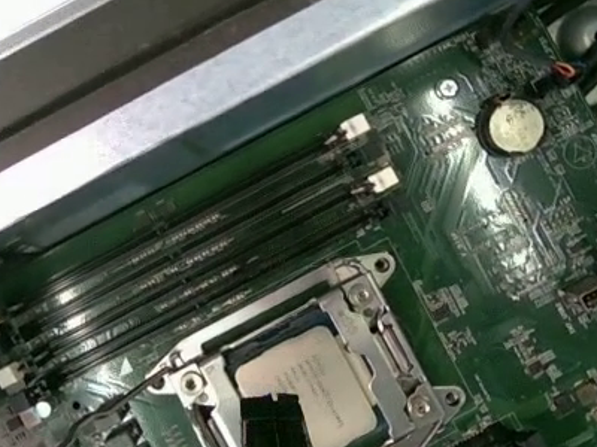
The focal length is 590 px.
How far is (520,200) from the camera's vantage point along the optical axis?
0.748 feet

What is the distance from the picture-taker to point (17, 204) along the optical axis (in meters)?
0.069

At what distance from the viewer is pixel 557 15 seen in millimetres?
240

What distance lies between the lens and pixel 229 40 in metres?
0.070

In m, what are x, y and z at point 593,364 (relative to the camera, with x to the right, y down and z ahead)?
(0.108, 0.052, 0.233)

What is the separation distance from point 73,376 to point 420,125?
0.159 meters

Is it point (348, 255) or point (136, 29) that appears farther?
point (348, 255)

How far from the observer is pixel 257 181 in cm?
21.7

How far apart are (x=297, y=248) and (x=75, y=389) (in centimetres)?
9.9

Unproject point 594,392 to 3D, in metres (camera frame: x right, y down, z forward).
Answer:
(0.108, 0.062, 0.231)

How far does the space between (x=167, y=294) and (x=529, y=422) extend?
0.465 ft

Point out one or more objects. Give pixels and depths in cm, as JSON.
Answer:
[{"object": "cpu", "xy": [312, 374], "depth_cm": 21.6}]

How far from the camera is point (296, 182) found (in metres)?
0.219

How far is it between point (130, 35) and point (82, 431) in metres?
0.191

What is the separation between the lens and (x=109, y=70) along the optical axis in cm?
6.8

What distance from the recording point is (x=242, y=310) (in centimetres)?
22.0

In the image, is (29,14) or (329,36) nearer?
(329,36)
